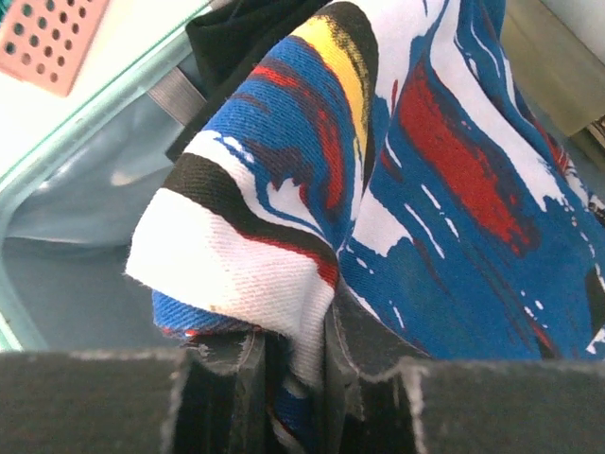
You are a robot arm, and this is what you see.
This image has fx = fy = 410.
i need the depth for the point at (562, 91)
27.9 centimeters
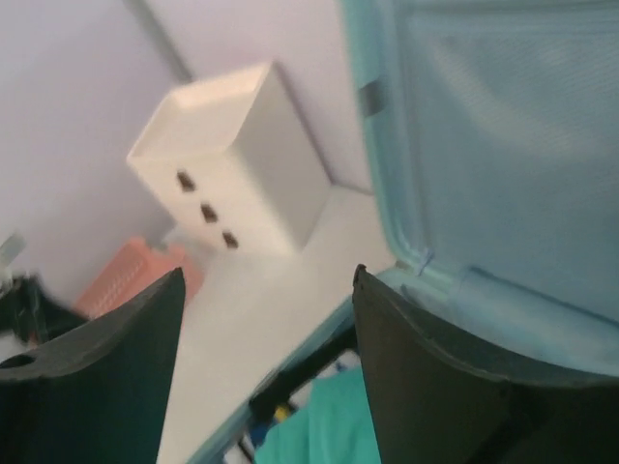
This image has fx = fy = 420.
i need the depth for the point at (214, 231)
79.4 centimeters
